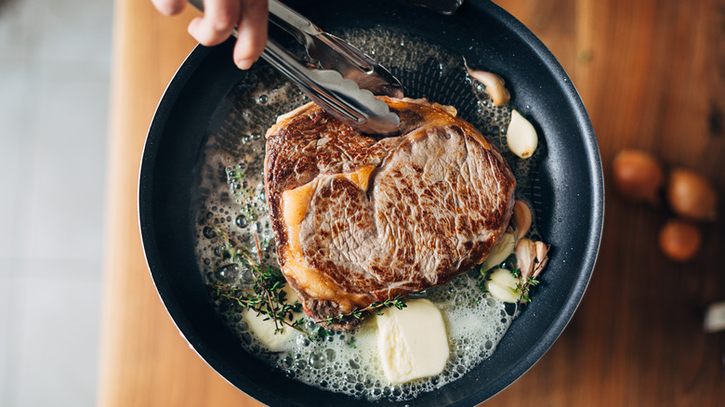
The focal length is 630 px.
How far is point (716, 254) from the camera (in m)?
0.412
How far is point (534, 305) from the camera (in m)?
0.398
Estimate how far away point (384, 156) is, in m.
0.372
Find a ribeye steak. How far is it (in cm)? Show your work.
Pixel: (380, 203)
Opposite edges: (272, 224), (514, 179)
Apparent size = √((514 − 272)² + (224 − 179)²) = 246 px
True size ≈ 14.4 cm
Distance = focal length × true size ÷ apparent size = 630 × 14.4 ÷ 246 = 36.9 cm
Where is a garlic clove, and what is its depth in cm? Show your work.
Pixel: (521, 136)
Opposite edges: (514, 110), (527, 157)
Apparent size = √((527 − 514)² + (157 − 110)²) = 49 px
True size ≈ 3.1 cm
Distance = focal length × true size ÷ apparent size = 630 × 3.1 ÷ 49 = 39.9 cm
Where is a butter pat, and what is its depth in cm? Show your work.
Pixel: (412, 341)
Opposite edges: (406, 381), (417, 299)
Apparent size = √((417 − 406)² + (381 − 299)²) = 83 px
True size ≈ 5.1 cm
Distance = focal length × true size ÷ apparent size = 630 × 5.1 ÷ 83 = 38.7 cm
